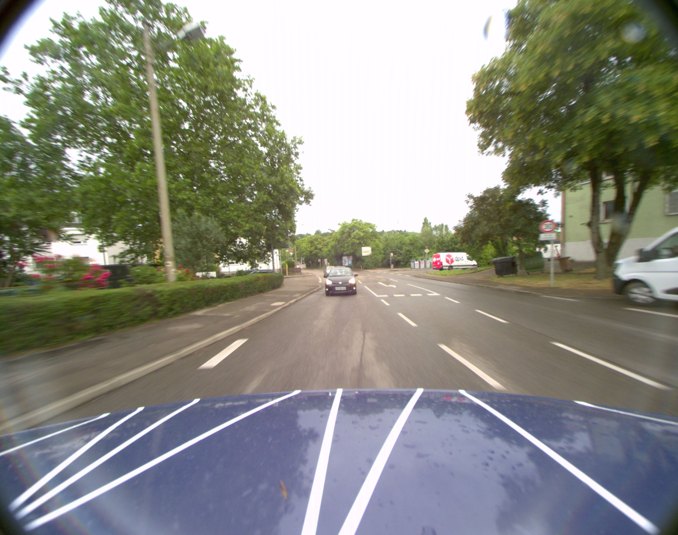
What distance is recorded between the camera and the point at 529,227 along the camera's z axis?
44.8 ft

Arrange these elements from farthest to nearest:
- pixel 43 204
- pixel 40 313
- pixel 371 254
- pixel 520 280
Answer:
pixel 371 254, pixel 520 280, pixel 43 204, pixel 40 313

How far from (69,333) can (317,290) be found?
11840mm

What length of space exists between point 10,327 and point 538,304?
13327 mm

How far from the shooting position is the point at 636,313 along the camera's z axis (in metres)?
6.56

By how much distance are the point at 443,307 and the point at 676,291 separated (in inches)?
215

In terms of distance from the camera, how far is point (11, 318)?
165 inches

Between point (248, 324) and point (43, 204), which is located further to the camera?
point (43, 204)

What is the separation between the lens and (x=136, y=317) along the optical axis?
21.4 feet

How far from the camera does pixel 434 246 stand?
50.0 m

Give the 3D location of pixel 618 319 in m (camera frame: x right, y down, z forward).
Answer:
(7.01, 1.24, 6.00)

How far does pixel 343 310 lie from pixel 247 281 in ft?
18.4

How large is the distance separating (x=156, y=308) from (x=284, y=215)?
10.4m

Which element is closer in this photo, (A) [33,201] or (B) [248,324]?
(B) [248,324]

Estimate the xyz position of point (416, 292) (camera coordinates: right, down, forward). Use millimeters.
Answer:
(4287, 1236, 13405)

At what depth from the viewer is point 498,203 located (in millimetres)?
15846

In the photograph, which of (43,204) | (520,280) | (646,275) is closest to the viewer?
(646,275)

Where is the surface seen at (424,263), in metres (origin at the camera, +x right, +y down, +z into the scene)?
(15.56, -1.30, 44.00)

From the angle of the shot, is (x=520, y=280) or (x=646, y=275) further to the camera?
(x=520, y=280)

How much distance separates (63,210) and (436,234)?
54505mm

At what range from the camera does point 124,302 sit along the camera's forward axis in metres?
5.88

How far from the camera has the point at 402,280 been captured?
2192 cm

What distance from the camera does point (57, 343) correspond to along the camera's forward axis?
4901mm
